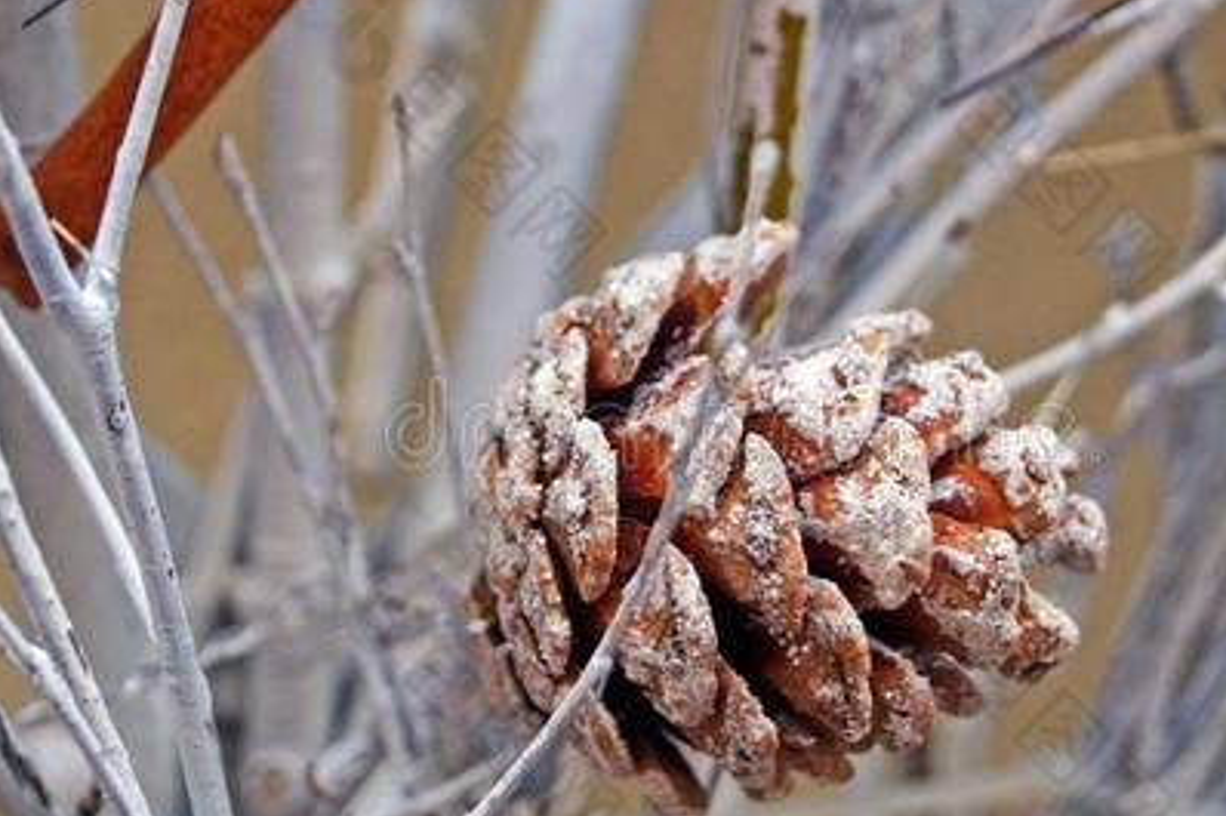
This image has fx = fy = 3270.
What's the depth to the pine cone @ x=765, y=537?
33.5 centimetres
What's the depth to the spot at x=814, y=429?
33.9 centimetres
What's the depth to the spot at x=956, y=685?
35.6 centimetres
What's the depth to the spot at x=426, y=752?
42.2 centimetres
What's the depth to the spot at x=799, y=571?
33.5 centimetres
